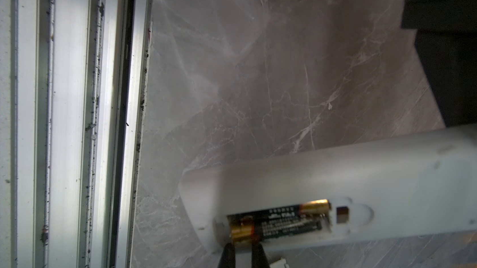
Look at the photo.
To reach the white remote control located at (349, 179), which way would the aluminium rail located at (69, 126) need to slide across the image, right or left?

right

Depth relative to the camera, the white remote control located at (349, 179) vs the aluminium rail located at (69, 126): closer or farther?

closer

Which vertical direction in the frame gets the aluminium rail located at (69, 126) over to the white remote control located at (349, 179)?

down

